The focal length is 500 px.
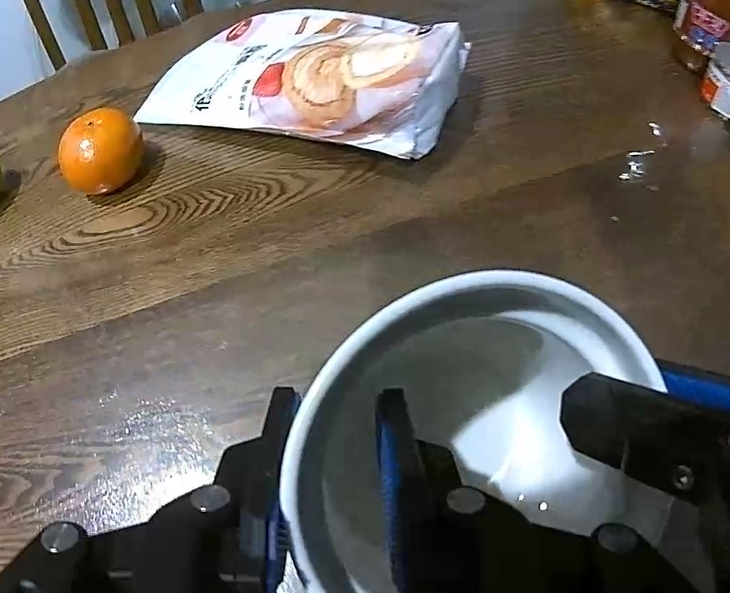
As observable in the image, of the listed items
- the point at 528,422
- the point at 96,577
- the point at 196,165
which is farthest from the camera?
the point at 196,165

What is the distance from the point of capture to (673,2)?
0.399 metres

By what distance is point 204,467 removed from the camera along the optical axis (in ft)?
0.692

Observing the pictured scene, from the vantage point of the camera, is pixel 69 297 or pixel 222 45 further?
pixel 222 45

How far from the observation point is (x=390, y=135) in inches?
10.70

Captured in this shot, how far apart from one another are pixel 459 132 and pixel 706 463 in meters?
0.289

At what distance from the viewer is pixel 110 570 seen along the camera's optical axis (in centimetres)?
6.4

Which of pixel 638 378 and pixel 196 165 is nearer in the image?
pixel 638 378

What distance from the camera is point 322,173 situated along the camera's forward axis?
0.990 ft

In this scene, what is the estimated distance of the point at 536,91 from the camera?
34.2cm

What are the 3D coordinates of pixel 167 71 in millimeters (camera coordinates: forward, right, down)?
(358, -163, -185)

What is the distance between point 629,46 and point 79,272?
50.0 centimetres

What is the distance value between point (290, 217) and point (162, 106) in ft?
0.477

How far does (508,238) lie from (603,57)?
0.245m

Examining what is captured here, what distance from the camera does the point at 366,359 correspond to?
10.1 cm

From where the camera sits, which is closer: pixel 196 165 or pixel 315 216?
pixel 315 216

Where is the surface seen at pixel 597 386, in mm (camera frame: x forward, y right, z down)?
(95, 49, 19)

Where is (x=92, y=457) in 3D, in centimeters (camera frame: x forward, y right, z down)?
(21.2, -13.5, 8.2)

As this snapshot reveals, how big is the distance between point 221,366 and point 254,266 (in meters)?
0.060

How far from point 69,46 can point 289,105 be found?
111.3cm

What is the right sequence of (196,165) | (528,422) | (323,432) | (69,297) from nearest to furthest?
(323,432) < (528,422) < (69,297) < (196,165)

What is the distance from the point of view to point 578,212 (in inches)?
11.03

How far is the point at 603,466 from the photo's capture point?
104 millimetres
